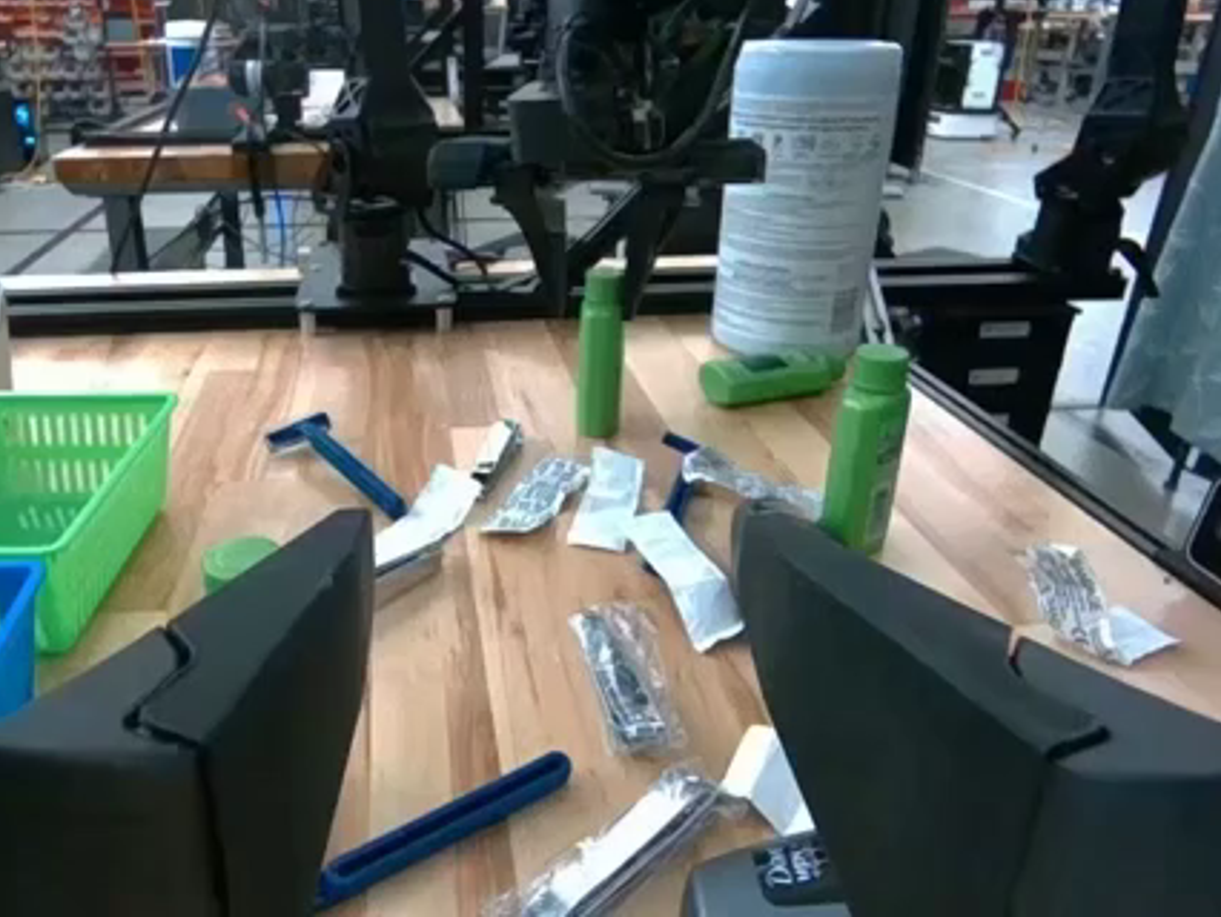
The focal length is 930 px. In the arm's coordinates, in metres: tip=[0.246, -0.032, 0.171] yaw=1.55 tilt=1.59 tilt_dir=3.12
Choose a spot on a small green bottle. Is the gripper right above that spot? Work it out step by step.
Small green bottle: pixel (872, 411)
Where the gripper would land: below the image
Offset right in the image ≈ 0.158 m
Offset up in the image ≈ 0.280 m
Image right, in the arm's axes = (cos(yaw), sin(yaw)) = (cos(1.55), sin(1.55)) = (0.021, 1.000)
Image up, in the arm's axes = (-sin(yaw), cos(yaw)) = (-1.000, 0.021)
Move = offset right × image right + offset up × image up = 0.158 × (0.021, 1.000) + 0.280 × (-1.000, 0.021) = (-0.277, 0.164) m
New position = tip + move = (0.246, -0.032) + (-0.277, 0.164) = (-0.031, 0.132) m
Distance to move = √((-0.277)² + 0.164²) = 0.322 m
Lined up (within 0.02 m)? 0.322 ≥ 0.02, so no
